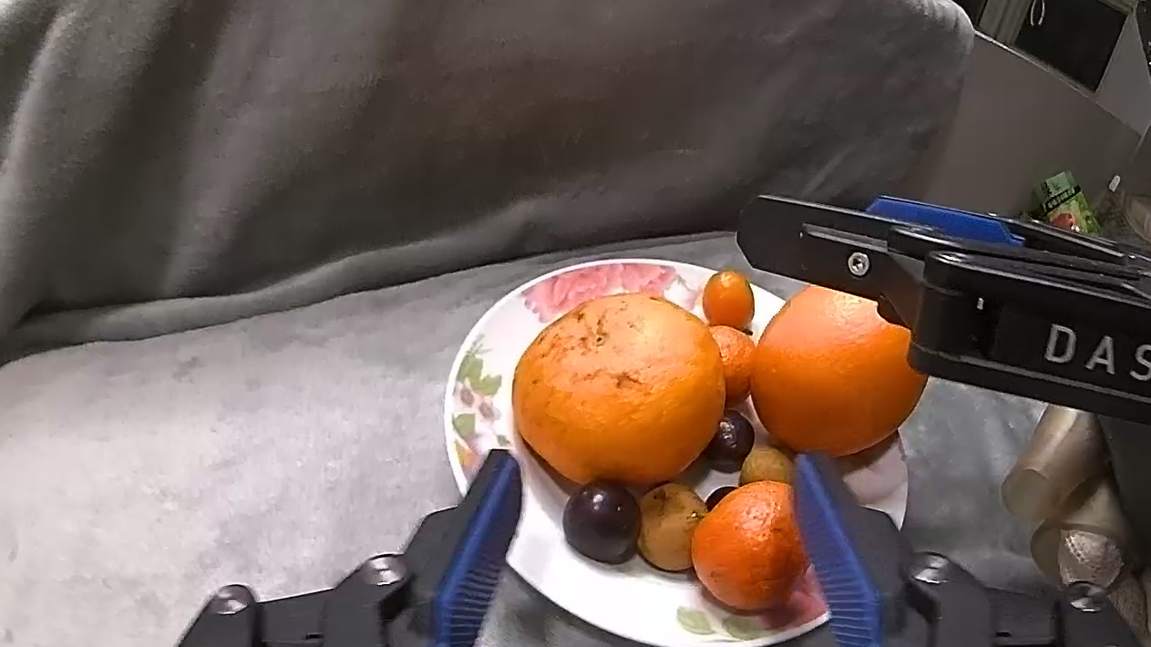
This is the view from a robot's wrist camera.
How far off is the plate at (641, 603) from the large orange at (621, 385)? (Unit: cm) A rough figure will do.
7 cm
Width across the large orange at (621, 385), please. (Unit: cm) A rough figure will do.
Somewhere near 7 cm.
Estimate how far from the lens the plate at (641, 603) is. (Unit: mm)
151 mm from the camera.
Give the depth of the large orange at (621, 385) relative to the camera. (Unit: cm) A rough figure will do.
17 cm, roughly.
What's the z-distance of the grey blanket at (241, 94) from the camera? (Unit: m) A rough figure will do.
It's 0.17 m away.
